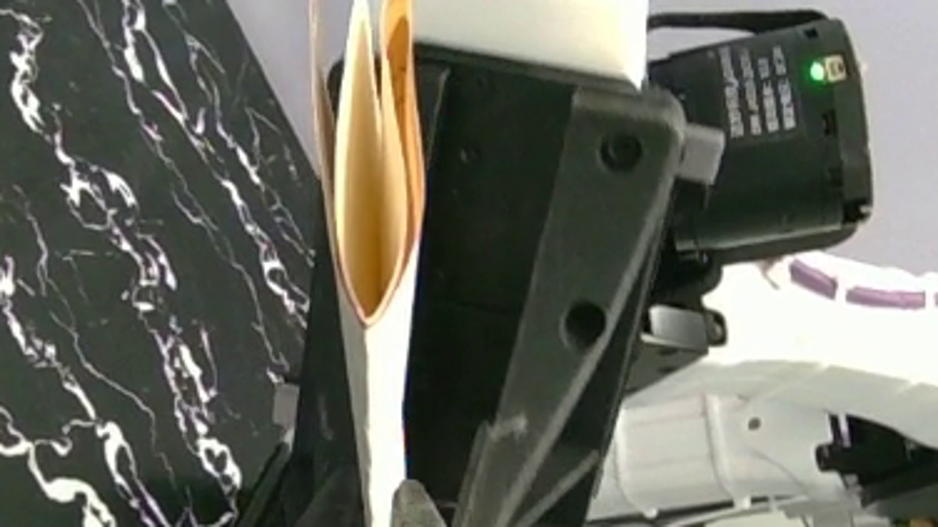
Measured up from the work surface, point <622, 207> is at 34.6 cm.
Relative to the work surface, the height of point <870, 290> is 37.5 cm.
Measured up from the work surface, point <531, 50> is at 33.4 cm.
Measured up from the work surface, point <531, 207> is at 33.0 cm.
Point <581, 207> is 33.9 cm above the work surface.
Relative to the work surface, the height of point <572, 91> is 34.2 cm.
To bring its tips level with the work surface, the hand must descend 32.0 cm.
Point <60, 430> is 0.0 cm above the work surface.
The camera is 39.1 cm above the work surface.
